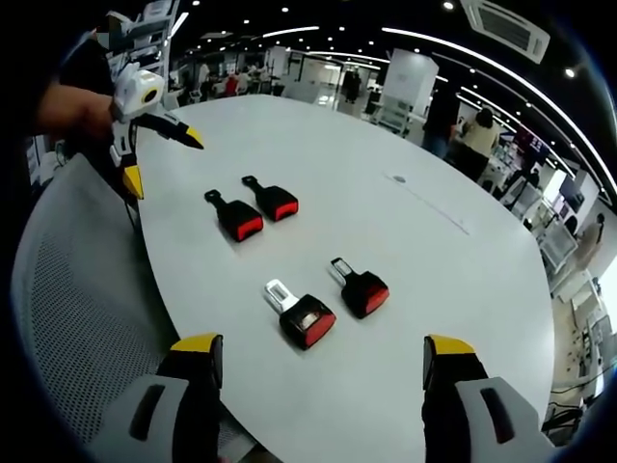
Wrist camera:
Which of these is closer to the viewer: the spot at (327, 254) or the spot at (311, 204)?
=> the spot at (327, 254)
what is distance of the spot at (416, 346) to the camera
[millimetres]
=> 221 millimeters
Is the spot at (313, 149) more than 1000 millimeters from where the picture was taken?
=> no
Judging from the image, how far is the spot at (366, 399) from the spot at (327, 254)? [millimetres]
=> 213 millimeters
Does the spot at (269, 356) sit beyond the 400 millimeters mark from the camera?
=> no
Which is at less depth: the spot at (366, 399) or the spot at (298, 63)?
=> the spot at (366, 399)
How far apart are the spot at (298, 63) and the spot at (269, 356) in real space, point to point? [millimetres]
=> 5959 millimeters
